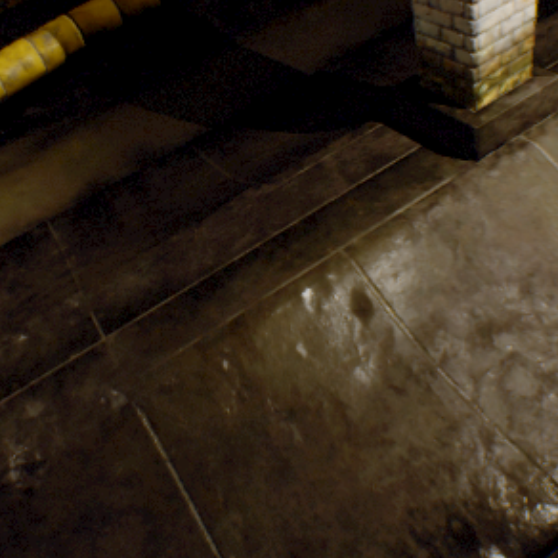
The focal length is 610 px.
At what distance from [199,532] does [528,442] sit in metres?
1.41

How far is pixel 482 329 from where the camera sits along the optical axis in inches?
125

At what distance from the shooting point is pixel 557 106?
363 centimetres

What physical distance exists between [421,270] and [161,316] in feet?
4.35

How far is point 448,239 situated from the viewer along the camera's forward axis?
130 inches

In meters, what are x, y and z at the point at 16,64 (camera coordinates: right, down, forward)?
(-2.48, -2.02, 5.23)

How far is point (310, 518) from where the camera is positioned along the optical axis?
2.79 meters

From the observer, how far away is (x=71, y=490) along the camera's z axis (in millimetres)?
2778

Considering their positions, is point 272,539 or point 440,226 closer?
point 272,539

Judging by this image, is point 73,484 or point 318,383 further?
point 318,383

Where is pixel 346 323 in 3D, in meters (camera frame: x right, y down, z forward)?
(0.30, 0.19, 3.13)

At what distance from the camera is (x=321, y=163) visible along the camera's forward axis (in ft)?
12.2

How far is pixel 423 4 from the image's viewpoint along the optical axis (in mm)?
3195

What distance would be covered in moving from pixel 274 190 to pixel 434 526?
1829 mm

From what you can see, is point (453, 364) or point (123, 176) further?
point (123, 176)

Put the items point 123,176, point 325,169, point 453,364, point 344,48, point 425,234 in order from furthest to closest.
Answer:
point 344,48 → point 123,176 → point 325,169 → point 425,234 → point 453,364

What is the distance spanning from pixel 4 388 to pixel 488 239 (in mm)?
2559

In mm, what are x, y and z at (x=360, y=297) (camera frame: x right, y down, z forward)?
(376, 59, 3172)

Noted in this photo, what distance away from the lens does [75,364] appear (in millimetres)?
3084

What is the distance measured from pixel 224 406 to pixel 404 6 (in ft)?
14.6

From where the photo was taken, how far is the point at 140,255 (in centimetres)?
350

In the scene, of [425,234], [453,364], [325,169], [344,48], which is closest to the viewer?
[453,364]

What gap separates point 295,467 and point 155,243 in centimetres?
144
